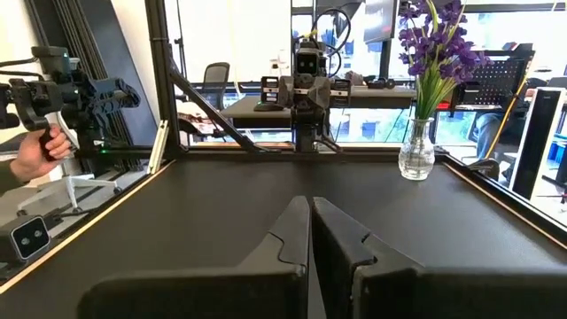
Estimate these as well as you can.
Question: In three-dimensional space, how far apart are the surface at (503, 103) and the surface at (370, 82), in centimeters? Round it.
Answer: As the crow flies, the surface at (503, 103) to the surface at (370, 82) is 159 cm.

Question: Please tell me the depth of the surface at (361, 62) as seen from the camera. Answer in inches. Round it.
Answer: From the lens, the surface at (361, 62) is about 124 in away.

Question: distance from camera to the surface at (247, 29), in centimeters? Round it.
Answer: From where the picture was taken, the surface at (247, 29) is about 306 cm away.

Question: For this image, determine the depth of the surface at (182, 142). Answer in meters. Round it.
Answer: The estimated depth of the surface at (182, 142) from the camera is 0.79 m.

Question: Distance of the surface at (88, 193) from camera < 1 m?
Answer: no

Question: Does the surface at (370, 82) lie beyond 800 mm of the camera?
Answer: yes

